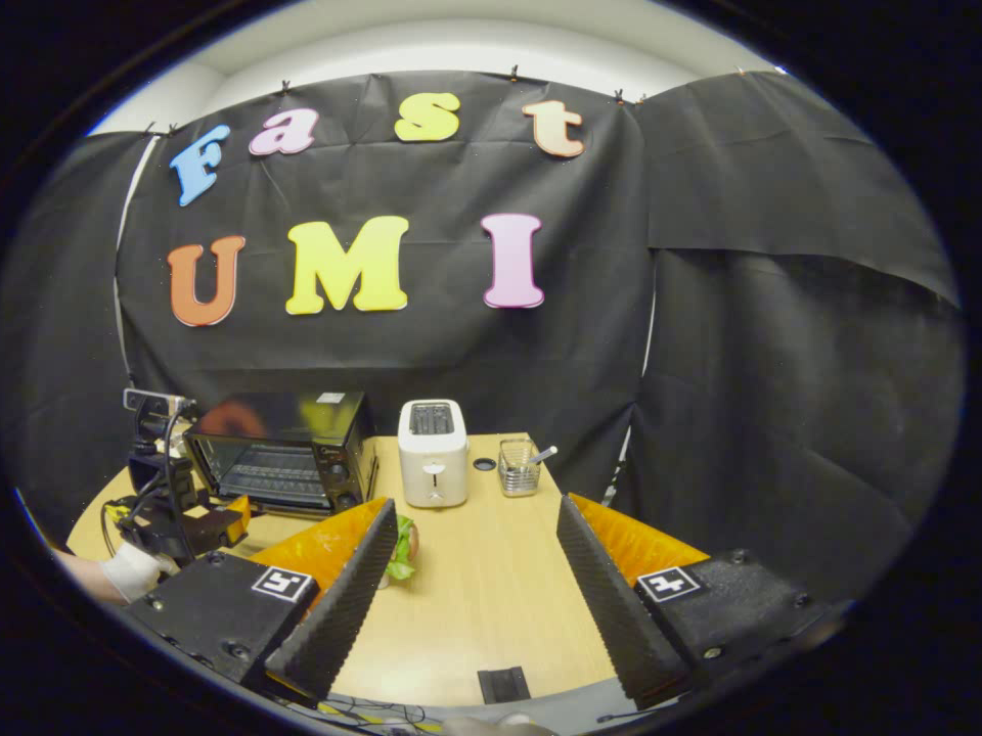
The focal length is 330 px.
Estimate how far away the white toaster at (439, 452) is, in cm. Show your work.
Real size ≈ 11.6 cm
Edge pixels: (399, 452), (466, 452)
Apparent size = 466 - 399 = 67 px
Distance from the camera = focal length × real size / apparent size = 330 × 11.6 / 67 = 57.1 cm
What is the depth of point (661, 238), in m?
0.763
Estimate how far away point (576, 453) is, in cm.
101.7
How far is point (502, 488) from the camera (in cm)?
61.7
